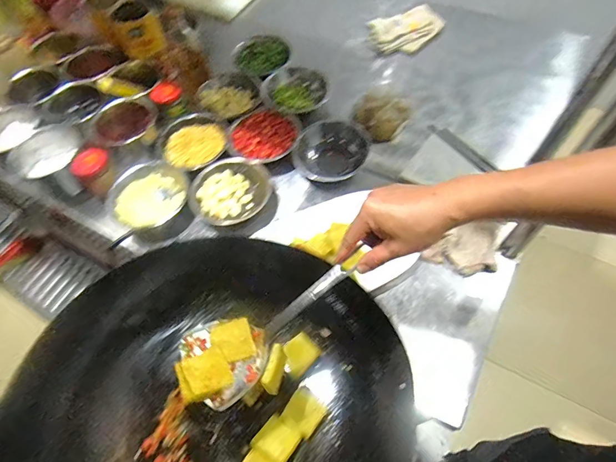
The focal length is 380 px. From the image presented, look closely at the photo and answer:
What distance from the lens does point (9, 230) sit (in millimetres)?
1600

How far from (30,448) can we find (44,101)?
75.4 centimetres

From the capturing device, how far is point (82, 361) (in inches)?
18.93

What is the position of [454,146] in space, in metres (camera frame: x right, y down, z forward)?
(0.332, -0.192, 0.869)

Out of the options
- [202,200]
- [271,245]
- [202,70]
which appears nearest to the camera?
[271,245]

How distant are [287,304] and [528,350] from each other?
1160 millimetres

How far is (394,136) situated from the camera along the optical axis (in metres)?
0.933

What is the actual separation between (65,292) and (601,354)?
199.0 centimetres

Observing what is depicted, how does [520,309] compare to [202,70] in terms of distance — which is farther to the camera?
[520,309]

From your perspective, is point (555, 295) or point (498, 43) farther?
point (555, 295)

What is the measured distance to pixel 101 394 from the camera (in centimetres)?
47.7

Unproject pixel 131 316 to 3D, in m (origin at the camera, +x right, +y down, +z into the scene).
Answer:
(-0.244, 0.118, 0.530)

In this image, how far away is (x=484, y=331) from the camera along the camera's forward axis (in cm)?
67.6

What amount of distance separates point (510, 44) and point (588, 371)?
110.9 cm

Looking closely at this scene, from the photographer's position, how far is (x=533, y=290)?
1391mm

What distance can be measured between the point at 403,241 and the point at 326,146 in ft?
1.591

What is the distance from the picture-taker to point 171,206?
84.1cm

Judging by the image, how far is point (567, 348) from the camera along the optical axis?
1348 mm

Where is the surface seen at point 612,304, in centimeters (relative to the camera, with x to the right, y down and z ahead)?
(107.8, 25.9, 135.6)

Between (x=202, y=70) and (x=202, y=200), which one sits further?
(x=202, y=70)

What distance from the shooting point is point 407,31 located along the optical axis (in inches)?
40.35

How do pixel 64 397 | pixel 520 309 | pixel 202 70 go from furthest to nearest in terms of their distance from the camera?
pixel 520 309 > pixel 202 70 > pixel 64 397

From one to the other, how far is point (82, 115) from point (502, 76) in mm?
1048
